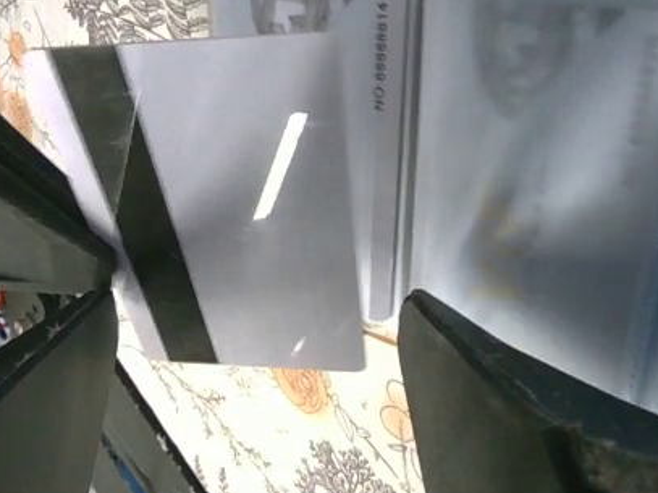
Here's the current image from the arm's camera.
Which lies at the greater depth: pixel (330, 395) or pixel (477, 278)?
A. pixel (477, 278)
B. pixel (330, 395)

B. pixel (330, 395)

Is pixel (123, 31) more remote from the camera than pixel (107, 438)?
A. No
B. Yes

A. No

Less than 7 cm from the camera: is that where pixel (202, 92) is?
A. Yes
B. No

B. No

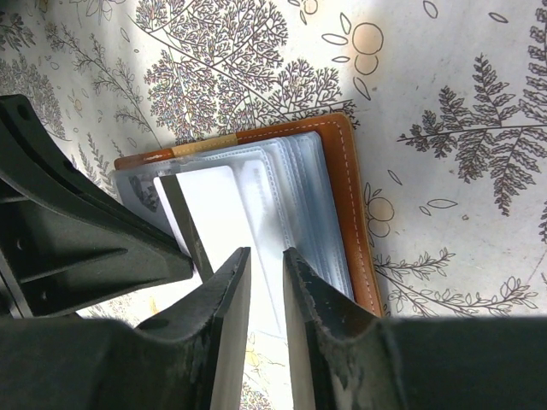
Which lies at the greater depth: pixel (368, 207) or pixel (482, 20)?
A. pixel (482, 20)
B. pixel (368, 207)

B. pixel (368, 207)

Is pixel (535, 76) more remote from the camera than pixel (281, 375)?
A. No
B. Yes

A. No

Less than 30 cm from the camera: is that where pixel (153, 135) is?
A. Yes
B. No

A. Yes

